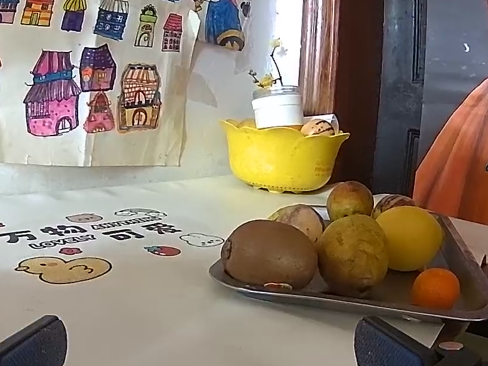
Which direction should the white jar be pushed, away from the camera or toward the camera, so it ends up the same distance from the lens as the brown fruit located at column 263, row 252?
Toward the camera
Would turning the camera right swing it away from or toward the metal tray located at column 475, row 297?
Toward
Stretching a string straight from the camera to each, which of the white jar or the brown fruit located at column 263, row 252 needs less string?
The brown fruit
